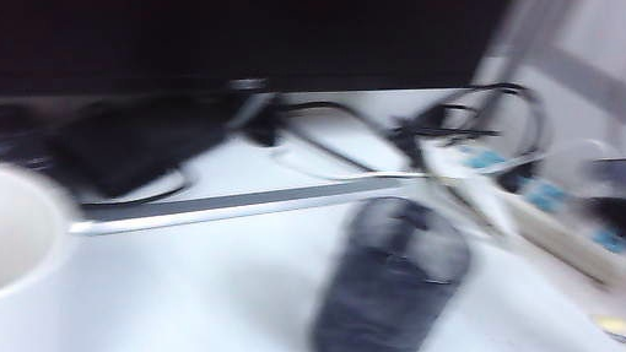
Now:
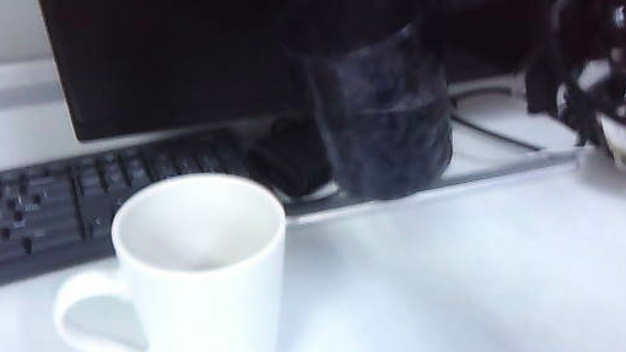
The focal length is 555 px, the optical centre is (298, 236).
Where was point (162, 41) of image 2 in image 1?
out of view
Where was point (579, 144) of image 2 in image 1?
[411, 169]
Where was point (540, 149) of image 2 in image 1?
[373, 170]
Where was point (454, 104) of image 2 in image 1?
[292, 115]
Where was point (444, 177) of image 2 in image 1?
[278, 189]
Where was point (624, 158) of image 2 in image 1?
[444, 186]
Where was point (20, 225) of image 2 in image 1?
out of view
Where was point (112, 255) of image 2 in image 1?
out of view
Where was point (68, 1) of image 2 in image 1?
out of view
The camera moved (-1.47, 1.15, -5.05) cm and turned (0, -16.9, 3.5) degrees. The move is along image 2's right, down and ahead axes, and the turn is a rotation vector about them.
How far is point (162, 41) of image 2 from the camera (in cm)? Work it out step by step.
Match in image 1: out of view, so can't triangulate
Estimated depth ≈ 38.6 cm
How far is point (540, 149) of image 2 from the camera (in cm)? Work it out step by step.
Match in image 1: (373, 170)
Lens distortion: small
Without the rotation = (373, 170) rotated by (0, 16.9, -3.5) degrees = (547, 154)
Parallax in x = 547 − 540 = 7 px, too small to triangulate
Estimated depth ≈ 56.6 cm
